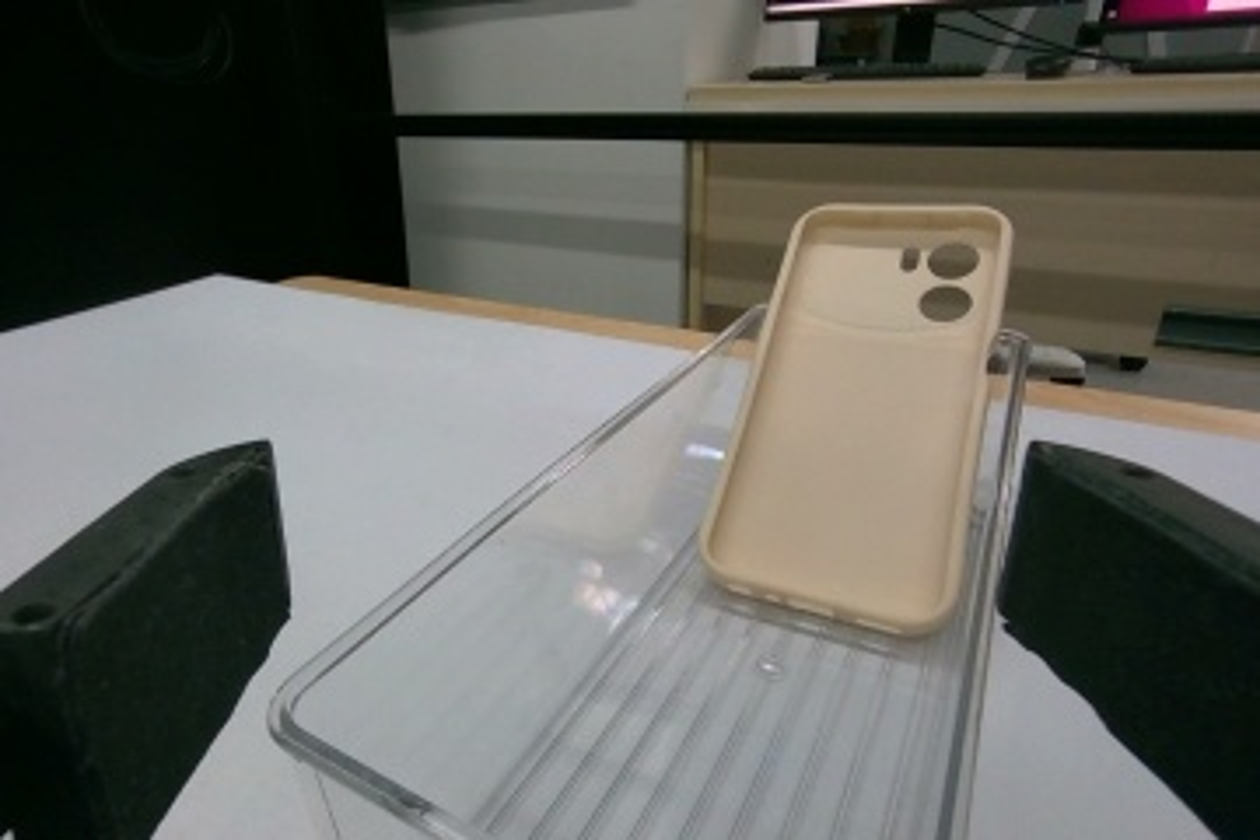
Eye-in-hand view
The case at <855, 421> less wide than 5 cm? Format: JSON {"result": false}
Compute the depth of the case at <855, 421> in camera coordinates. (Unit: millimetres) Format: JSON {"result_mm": 267}
